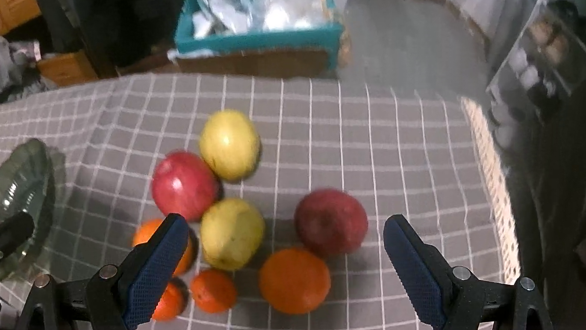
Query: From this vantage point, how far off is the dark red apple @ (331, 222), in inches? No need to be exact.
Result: 9 in
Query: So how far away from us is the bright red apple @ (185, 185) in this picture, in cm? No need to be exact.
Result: 24 cm
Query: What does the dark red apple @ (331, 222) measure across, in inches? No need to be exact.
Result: 3 in
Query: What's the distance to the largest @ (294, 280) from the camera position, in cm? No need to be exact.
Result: 21 cm
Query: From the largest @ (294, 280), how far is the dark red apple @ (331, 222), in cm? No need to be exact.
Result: 6 cm
